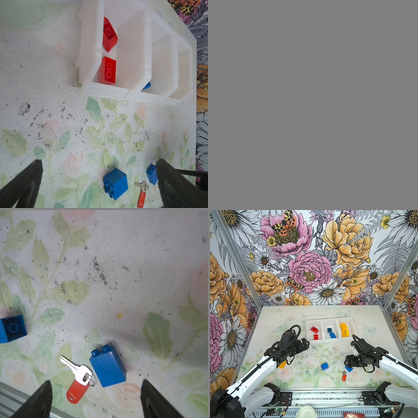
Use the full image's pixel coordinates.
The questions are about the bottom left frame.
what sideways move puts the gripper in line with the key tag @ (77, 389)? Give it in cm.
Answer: 2.9 cm to the left
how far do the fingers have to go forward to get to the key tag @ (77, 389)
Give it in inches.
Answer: about 1.8 in
